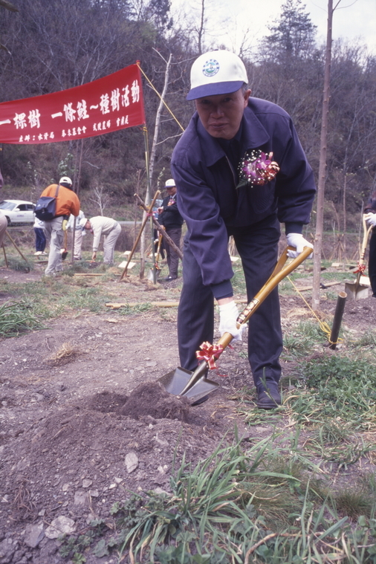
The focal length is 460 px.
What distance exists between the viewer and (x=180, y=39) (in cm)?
2461

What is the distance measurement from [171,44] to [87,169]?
934cm

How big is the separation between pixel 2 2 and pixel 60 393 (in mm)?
3489

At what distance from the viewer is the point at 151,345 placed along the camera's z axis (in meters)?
4.07

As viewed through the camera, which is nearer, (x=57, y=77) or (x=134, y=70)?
(x=134, y=70)

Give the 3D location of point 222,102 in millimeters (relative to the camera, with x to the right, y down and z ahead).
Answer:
(159, -830, 2135)

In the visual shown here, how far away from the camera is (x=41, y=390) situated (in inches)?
117

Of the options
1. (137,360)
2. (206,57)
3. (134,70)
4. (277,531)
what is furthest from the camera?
(134,70)

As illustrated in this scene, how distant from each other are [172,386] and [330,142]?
30.7m

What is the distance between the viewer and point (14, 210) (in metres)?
21.2

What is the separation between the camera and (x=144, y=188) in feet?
99.8

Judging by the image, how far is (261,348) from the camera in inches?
107

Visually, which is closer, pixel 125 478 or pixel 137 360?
pixel 125 478

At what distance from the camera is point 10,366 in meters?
3.50

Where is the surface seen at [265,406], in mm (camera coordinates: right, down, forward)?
(424, 678, 2529)

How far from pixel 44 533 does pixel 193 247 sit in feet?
4.75

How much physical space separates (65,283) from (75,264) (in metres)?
2.57

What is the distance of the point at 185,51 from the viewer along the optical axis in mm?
23703

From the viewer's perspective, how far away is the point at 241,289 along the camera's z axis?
7.50 meters

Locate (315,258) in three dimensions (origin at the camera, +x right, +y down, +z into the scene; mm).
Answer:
(1361, -246, 4941)

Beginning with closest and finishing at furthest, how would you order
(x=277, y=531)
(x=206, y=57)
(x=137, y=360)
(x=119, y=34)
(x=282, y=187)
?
(x=277, y=531) < (x=206, y=57) < (x=282, y=187) < (x=137, y=360) < (x=119, y=34)

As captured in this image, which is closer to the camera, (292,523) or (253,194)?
(292,523)

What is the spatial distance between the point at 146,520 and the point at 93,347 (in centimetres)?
263
